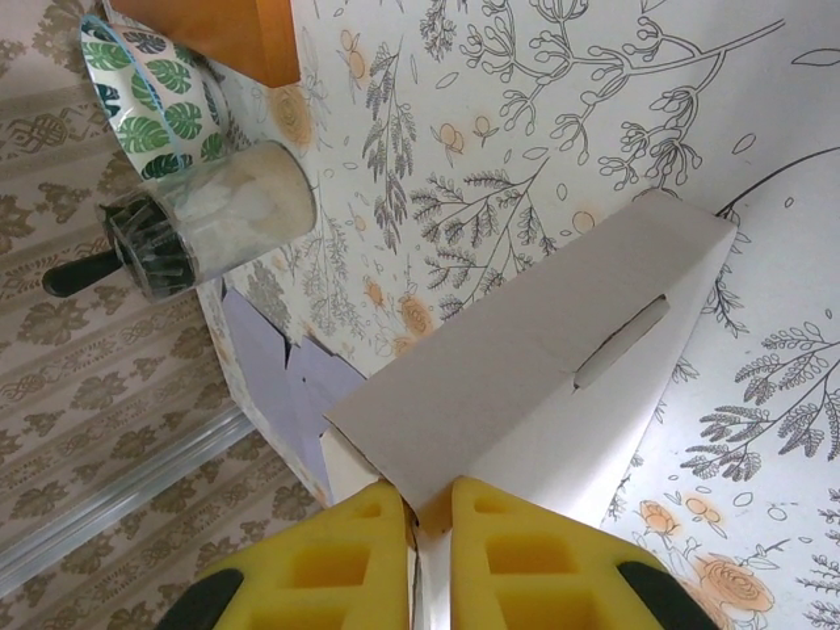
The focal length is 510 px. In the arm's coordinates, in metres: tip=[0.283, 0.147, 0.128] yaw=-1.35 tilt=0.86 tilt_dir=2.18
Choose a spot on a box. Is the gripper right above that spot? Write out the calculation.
Box: at (525, 381)
Going straight down, the gripper lands at: (515, 431)
Offset right in the picture ≈ -0.003 m
Offset up in the picture ≈ 0.009 m
Picture right, in the arm's axes = (cos(yaw), sin(yaw)) = (cos(-1.35), sin(-1.35)) = (0.219, -0.976)
Picture up, in the arm's axes = (-sin(yaw), cos(yaw)) = (0.976, 0.219)
Move = offset right × picture right + offset up × picture up = -0.003 × (0.219, -0.976) + 0.009 × (0.976, 0.219) = (0.008, 0.005) m
Goal = tip + move = (0.283, 0.147) + (0.008, 0.005) = (0.291, 0.152) m
Distance to move = √(0.008² + 0.005²) = 0.009 m
Lined up (within 0.02 m)? 0.009 < 0.02, so yes
